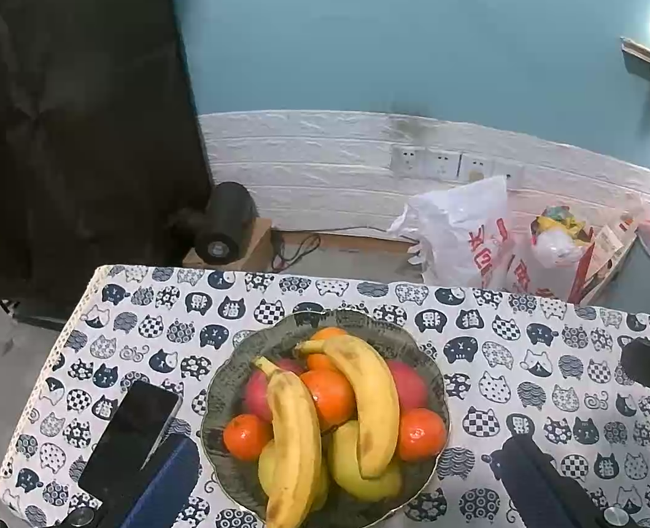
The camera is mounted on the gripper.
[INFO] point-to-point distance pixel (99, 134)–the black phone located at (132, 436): 53.5 cm
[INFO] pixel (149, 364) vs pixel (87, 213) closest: pixel (149, 364)
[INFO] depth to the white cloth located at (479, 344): 39.7 cm
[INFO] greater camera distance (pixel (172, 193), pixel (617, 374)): pixel (172, 193)
